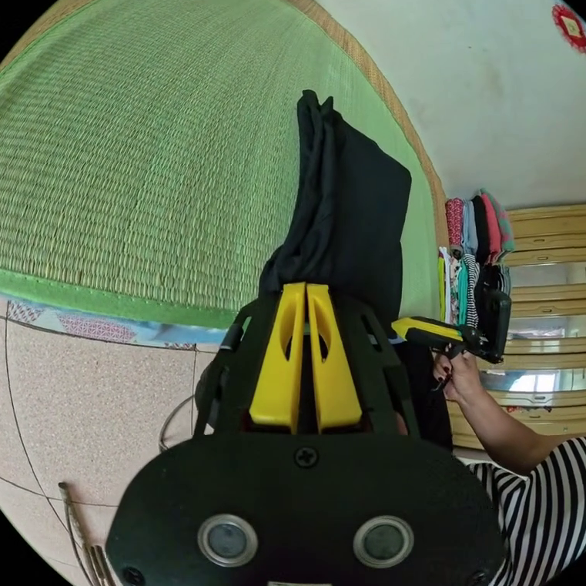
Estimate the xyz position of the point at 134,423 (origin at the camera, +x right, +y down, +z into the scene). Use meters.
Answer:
(-0.476, 0.379, 0.471)

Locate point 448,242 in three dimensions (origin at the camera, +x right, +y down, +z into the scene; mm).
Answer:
(873, -287, 1011)

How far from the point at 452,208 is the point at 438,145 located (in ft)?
1.333

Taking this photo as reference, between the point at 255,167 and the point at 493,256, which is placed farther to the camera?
the point at 493,256

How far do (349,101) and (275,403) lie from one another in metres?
0.518

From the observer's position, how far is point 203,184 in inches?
5.88

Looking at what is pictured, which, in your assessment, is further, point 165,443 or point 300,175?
point 165,443

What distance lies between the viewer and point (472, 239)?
96.0cm

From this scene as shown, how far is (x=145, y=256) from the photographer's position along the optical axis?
0.391ft

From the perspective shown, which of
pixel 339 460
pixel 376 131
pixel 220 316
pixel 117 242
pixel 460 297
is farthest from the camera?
pixel 460 297

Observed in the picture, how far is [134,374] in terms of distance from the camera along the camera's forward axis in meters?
0.502

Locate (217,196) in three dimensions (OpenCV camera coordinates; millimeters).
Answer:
(-61, -76, 158)

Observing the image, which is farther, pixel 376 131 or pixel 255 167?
pixel 376 131

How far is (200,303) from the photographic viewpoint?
0.143 m

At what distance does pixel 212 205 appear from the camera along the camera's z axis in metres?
0.155

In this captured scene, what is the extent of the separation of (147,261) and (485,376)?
1.661m

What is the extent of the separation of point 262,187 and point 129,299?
0.477ft

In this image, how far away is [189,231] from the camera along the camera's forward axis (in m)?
0.141

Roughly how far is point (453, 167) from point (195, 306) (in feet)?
4.829

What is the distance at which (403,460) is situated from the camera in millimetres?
42

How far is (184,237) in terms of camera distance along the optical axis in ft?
0.452

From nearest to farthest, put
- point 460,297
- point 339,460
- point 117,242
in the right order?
1. point 339,460
2. point 117,242
3. point 460,297

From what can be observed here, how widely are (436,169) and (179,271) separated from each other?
144.5cm
